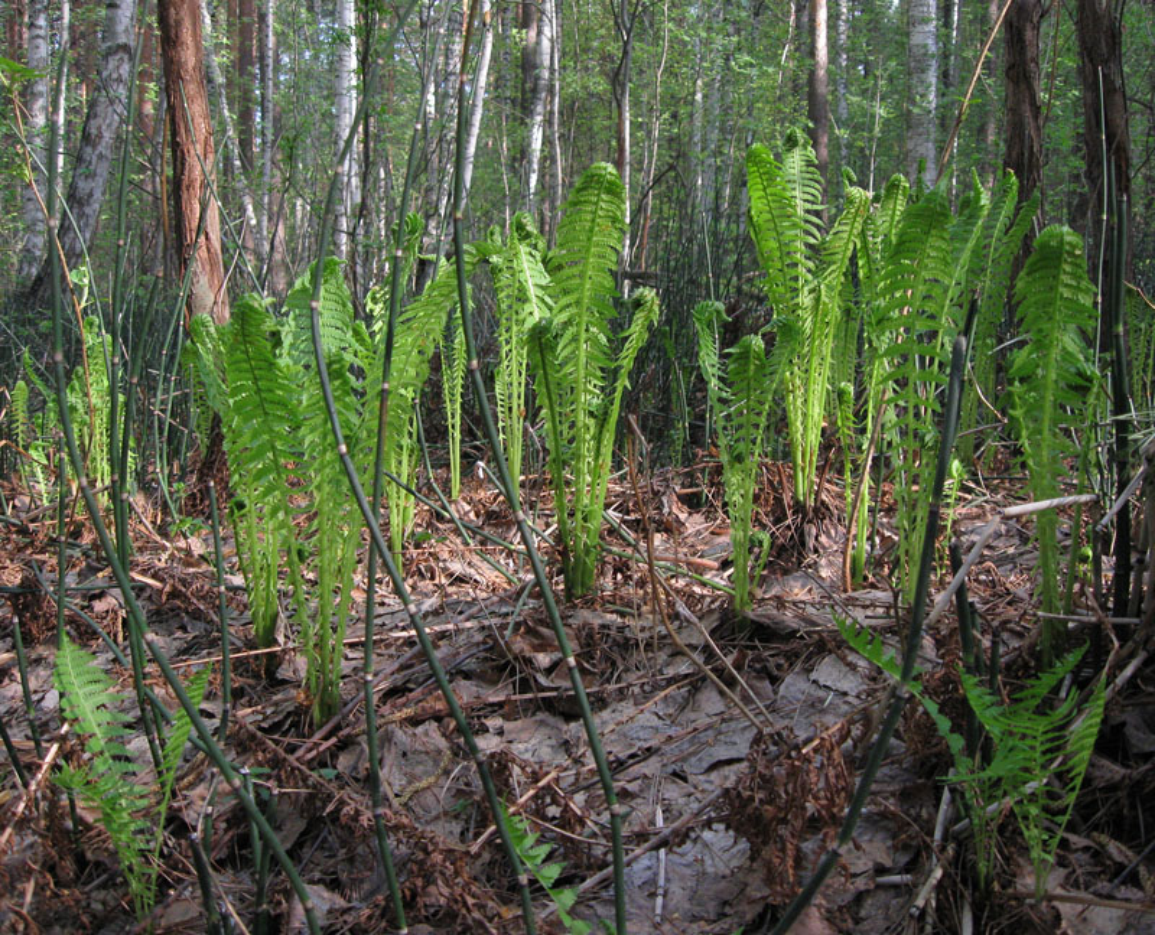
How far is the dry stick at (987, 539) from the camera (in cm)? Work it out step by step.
Edges: (923, 627), (1096, 494)
True size: about 19.7 cm
Size in pixels = sqrt((1096 - 923)^2 + (627 - 494)^2) = 218 px
Focal length: about 850 px
Depth = focal length * true size / size in pixels = 850 * 19.7 / 218 = 76.8 cm
